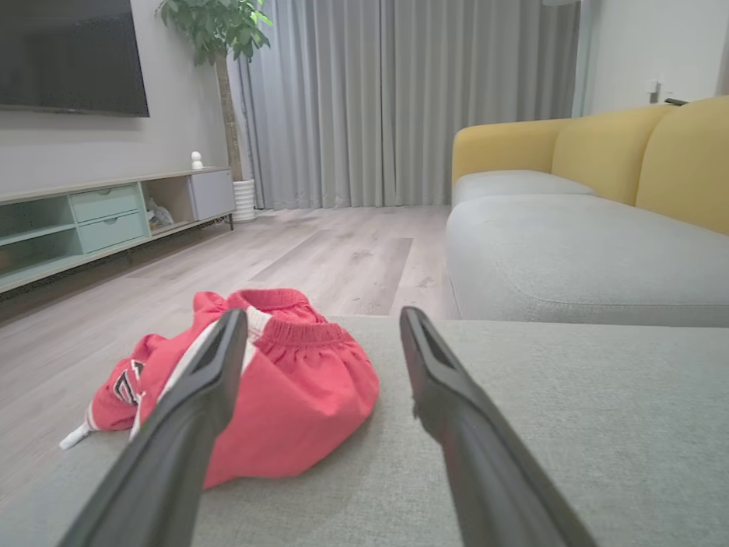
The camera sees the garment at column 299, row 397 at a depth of 0.227 metres.
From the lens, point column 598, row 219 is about 1.013 metres away.
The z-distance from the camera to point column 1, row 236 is 1.412 metres.
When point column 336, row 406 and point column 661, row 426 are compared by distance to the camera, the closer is point column 336, row 406.
